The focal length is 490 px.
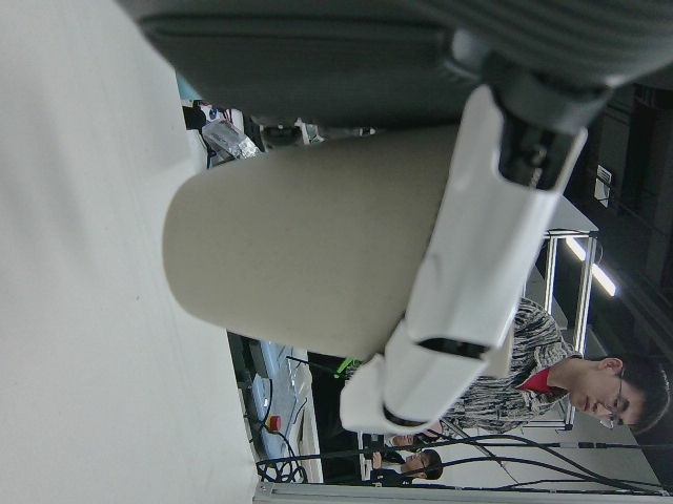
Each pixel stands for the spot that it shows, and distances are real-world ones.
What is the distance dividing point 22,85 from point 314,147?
0.27m

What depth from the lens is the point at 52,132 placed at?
0.32 m

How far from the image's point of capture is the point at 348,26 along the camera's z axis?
6.9 cm

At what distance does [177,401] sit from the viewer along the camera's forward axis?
1.578ft

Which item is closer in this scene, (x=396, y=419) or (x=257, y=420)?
(x=396, y=419)

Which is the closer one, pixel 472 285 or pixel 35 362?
pixel 472 285

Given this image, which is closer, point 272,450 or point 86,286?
point 86,286

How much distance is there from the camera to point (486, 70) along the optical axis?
0.07m

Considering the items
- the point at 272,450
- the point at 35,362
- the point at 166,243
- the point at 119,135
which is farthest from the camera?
the point at 272,450

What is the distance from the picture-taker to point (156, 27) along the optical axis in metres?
0.07

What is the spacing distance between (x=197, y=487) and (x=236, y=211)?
0.49 m

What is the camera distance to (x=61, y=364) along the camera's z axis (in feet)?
1.07

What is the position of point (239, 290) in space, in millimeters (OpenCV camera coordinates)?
(-26, 11, 127)

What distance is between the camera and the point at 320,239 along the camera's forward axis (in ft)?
0.37

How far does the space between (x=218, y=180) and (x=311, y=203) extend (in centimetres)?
3.4

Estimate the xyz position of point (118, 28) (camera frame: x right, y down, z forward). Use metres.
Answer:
(-0.181, -0.183, 0.400)

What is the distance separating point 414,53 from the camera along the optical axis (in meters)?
0.07

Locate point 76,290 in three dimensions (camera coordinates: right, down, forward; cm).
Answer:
(-18.5, 2.9, 34.3)

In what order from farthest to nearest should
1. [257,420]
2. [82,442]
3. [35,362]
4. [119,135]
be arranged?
[257,420]
[119,135]
[82,442]
[35,362]

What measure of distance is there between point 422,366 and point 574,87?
56mm

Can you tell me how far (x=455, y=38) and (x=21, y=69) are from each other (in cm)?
32.3

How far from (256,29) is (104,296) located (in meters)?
0.35

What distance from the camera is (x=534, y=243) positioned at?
3.14 inches
